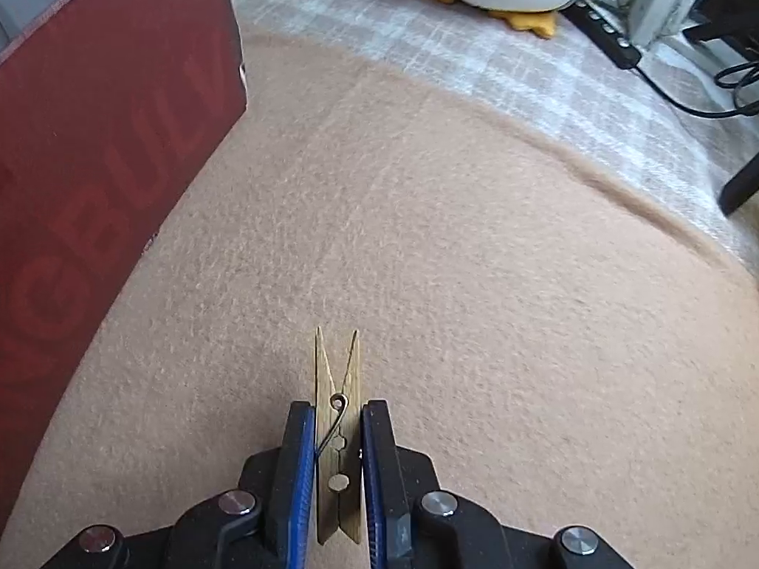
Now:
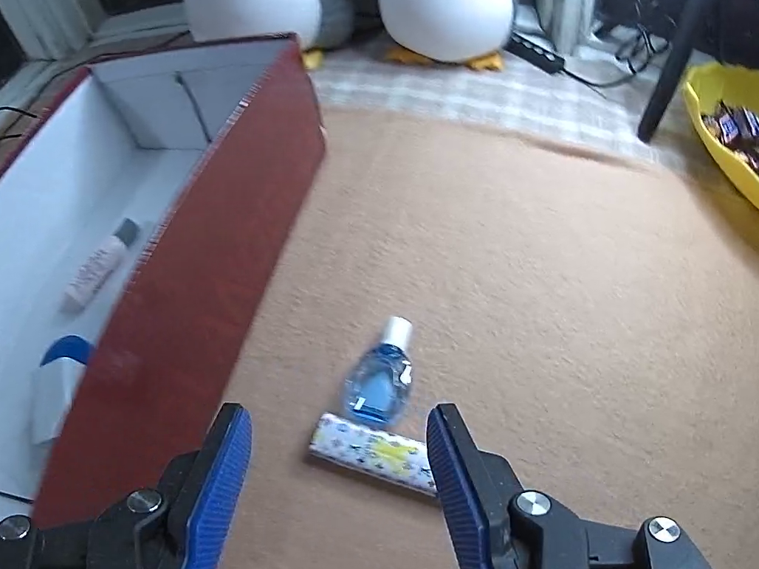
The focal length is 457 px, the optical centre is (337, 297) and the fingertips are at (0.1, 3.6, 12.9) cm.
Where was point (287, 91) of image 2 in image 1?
out of view
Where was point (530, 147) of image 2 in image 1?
[570, 177]
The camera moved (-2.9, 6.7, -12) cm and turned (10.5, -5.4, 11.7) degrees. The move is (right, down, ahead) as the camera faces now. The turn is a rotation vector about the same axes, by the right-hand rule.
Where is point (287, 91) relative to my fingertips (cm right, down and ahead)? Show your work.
Match in image 1: out of view, so can't triangulate
Estimated depth ~ 24.5 cm
Right of the camera ~ -2.9 cm
Down from the camera ~ -12.0 cm
From the fingertips = (right, down, depth) - fingertips = (-2.9, -12.0, 24.5) - (0.1, 3.6, 12.9) = (-3.0, -15.6, 11.6) cm
Between the fingers? no
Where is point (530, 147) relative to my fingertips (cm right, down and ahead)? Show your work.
Match in image 1: (570, 177)
Lens distortion: too large to triangulate
Estimated depth ~ 30.1 cm
Right of the camera ~ 14.2 cm
Down from the camera ~ -11.0 cm
From the fingertips = (right, down, depth) - fingertips = (14.2, -11.0, 30.1) - (0.1, 3.6, 12.9) = (14.1, -14.6, 17.2) cm
Between the fingers? no
